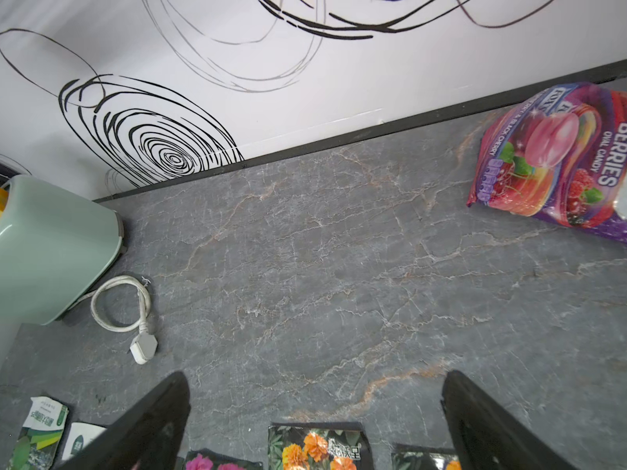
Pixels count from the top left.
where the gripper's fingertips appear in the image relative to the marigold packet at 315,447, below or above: Above.
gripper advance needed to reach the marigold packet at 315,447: 81 mm.
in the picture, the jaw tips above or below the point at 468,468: Above.
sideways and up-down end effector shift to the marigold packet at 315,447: 3 mm left and 204 mm down.
